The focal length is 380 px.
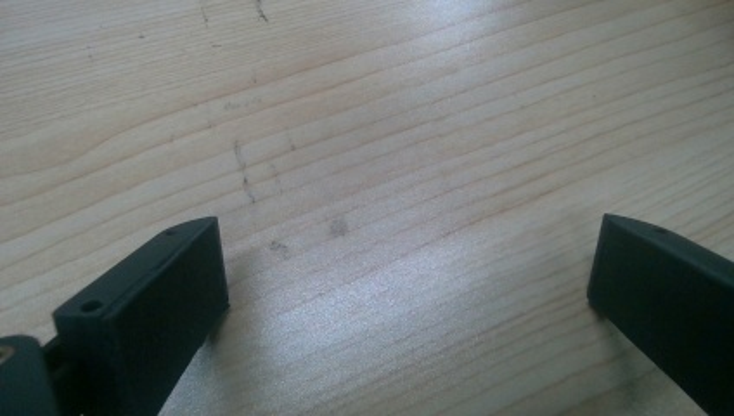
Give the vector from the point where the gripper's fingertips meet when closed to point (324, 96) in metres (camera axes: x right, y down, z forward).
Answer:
(-0.025, -0.047, 0.019)

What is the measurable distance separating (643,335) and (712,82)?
0.114 metres

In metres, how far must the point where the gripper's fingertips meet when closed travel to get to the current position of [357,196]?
0.017

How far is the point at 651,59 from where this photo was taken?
0.452 ft

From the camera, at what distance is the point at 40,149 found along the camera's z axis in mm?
126

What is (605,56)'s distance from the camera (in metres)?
0.139

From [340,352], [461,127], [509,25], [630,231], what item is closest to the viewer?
[630,231]

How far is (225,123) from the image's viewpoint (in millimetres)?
129

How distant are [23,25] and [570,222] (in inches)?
8.60

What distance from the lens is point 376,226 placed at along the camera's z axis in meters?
0.112

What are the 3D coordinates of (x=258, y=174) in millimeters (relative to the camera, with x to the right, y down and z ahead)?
(-35, -11, 120)

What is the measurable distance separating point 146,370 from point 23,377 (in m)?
0.017

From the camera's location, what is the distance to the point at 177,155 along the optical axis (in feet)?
0.406

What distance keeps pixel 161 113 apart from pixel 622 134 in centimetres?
15.7

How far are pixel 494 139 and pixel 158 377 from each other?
0.111 m

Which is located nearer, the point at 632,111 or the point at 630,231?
the point at 630,231

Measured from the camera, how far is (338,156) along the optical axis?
0.401 feet

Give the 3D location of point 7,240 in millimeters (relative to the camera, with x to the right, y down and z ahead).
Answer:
(-108, 10, 112)

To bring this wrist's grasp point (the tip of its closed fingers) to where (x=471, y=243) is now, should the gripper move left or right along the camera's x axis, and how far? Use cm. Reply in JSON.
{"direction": "right", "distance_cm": 2.0}

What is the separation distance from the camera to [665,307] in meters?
0.067

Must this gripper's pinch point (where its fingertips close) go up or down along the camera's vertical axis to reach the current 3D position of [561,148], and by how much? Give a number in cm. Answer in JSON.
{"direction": "up", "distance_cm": 2.7}

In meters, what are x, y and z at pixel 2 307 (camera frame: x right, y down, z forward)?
(-0.102, 0.028, 0.104)

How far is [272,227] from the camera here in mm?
112

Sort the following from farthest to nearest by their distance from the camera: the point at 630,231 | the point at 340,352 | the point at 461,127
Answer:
the point at 461,127 > the point at 340,352 > the point at 630,231

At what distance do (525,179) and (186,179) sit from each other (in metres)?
0.107

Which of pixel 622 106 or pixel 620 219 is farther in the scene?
pixel 622 106

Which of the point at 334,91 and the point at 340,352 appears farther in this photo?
the point at 334,91
